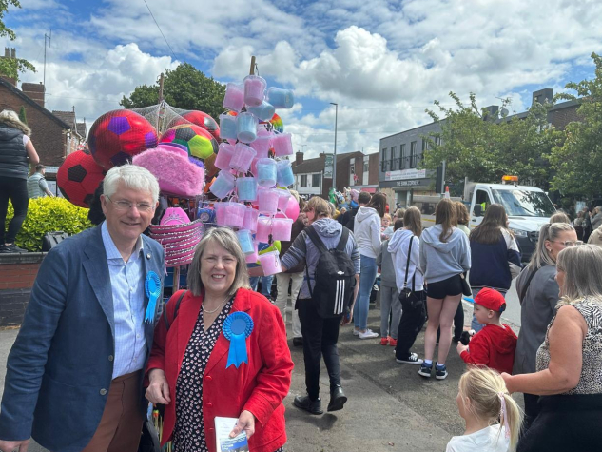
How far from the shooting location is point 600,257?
8.08 ft

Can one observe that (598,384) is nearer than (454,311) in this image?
Yes

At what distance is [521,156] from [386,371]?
22.9 m

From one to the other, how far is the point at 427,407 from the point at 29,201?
19.7 feet

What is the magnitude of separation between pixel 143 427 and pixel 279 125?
2.94 metres

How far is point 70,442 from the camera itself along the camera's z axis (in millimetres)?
2172

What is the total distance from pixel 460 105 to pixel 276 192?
2611 cm

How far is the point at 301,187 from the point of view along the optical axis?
245ft

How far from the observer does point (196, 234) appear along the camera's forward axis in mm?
3583

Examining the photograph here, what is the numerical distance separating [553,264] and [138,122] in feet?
10.6

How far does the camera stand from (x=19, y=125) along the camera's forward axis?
5818mm

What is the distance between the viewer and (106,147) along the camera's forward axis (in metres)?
3.98

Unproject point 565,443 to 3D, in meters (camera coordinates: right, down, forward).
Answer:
(1.24, 1.03, 2.36)

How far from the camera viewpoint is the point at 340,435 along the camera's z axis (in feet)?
13.1

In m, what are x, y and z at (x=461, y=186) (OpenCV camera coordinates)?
(7.18, -1.79, 22.80)

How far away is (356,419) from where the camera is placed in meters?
4.31

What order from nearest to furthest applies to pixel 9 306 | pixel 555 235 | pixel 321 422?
pixel 555 235 → pixel 321 422 → pixel 9 306

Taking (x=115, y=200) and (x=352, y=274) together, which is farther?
(x=352, y=274)

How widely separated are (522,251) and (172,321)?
42.8ft

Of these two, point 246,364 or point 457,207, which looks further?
point 457,207

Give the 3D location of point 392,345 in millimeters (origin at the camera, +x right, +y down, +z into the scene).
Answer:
(1165, 1527, 6522)

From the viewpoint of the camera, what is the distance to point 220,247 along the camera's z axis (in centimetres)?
235

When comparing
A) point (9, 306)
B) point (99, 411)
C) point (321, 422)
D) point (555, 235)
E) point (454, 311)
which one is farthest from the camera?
point (9, 306)
